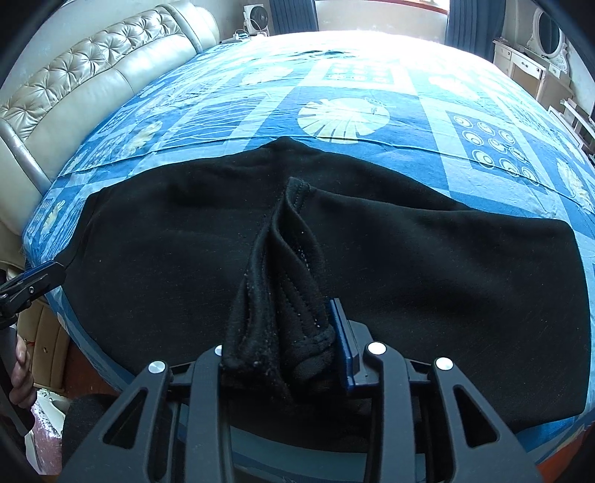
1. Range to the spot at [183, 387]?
61 mm.
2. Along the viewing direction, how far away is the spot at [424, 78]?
348 mm.
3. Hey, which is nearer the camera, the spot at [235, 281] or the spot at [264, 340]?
The spot at [264, 340].
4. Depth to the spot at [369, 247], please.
139 mm.
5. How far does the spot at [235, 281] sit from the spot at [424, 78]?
564 mm.
